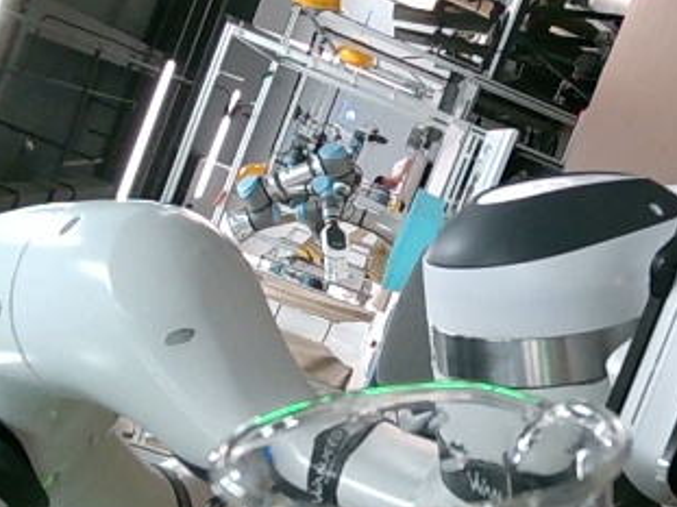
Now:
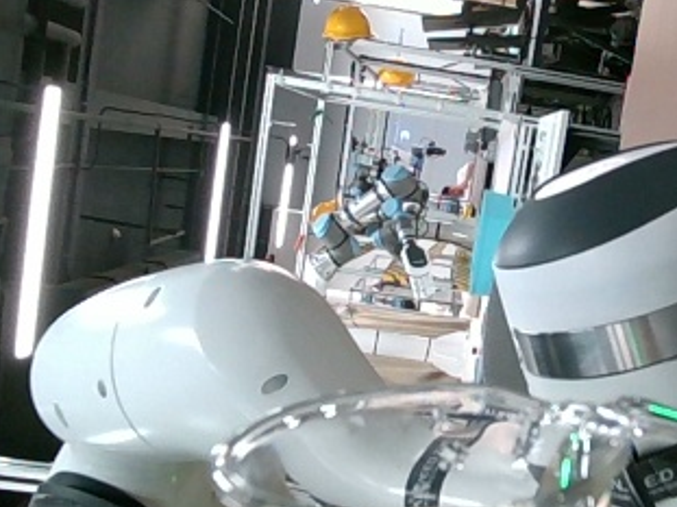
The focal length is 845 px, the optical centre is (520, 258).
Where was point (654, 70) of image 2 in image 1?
[608, 112]
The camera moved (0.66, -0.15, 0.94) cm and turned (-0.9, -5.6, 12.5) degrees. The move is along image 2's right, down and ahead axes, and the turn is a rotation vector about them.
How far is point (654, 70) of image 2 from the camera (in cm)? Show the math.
Match in image 1: (608, 112)
Lens distortion: small
Corrected for the turn = (608, 112) rotated by (0.9, 5.6, -12.5) degrees = (656, 71)
Disparity in x = 656 − 654 = 2 px, too small to triangulate
Depth by eye ≈ 127.3 cm
